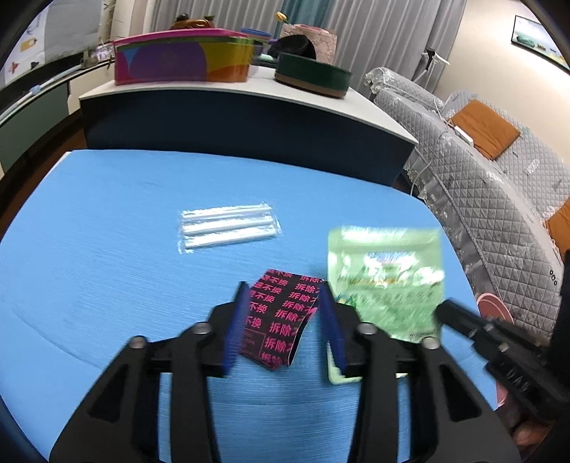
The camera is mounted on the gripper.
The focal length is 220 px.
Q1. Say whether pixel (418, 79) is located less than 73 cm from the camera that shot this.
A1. No.

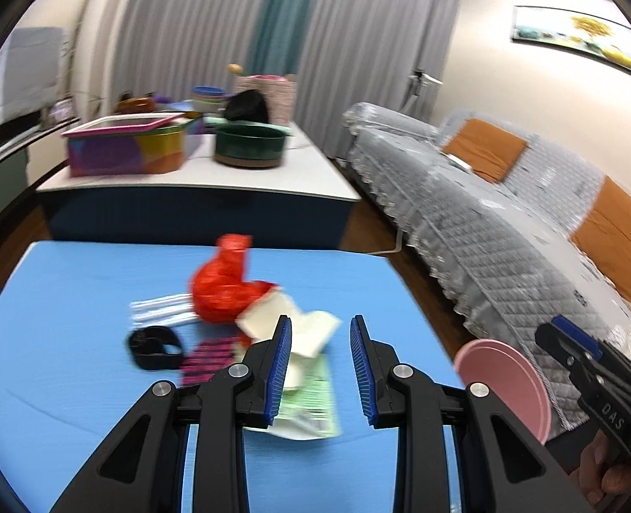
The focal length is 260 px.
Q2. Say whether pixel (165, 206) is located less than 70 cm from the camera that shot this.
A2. Yes.

